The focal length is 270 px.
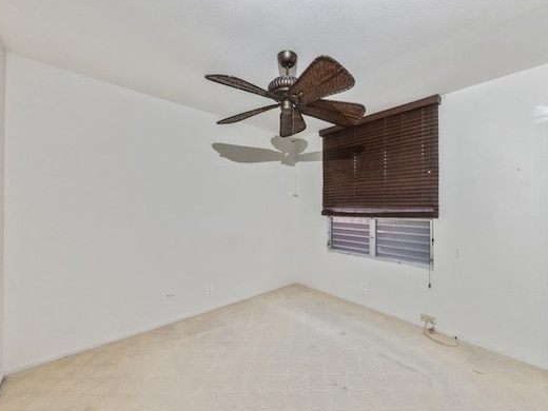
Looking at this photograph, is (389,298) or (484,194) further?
(389,298)

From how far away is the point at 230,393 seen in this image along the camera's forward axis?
1.89 metres

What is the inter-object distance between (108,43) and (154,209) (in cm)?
152

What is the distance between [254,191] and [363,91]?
1.93m

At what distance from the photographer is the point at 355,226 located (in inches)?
141

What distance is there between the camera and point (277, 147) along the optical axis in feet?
13.5

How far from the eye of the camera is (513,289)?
211cm

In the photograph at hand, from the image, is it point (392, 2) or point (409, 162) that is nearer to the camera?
point (392, 2)

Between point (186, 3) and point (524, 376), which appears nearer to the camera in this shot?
point (186, 3)

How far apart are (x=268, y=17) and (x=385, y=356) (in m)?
2.69

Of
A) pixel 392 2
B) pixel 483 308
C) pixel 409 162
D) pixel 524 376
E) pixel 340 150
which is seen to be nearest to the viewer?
pixel 392 2

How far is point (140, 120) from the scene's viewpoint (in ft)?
9.40

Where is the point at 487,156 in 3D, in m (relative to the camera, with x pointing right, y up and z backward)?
(1.95, 0.44, -2.30)

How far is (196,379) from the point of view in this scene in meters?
2.06

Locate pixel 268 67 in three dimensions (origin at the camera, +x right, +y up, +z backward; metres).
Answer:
(-0.03, 1.11, -2.20)

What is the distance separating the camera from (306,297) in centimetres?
374

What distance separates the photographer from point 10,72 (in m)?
2.25

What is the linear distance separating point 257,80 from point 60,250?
2239 mm

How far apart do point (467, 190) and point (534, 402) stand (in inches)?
65.0

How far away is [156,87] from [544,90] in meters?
3.37

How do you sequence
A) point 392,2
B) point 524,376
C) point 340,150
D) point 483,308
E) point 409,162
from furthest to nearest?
point 340,150 > point 409,162 > point 483,308 > point 524,376 > point 392,2

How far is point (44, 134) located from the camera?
2.38 m

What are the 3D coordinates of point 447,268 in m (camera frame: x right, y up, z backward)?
(1.75, -0.63, -2.56)
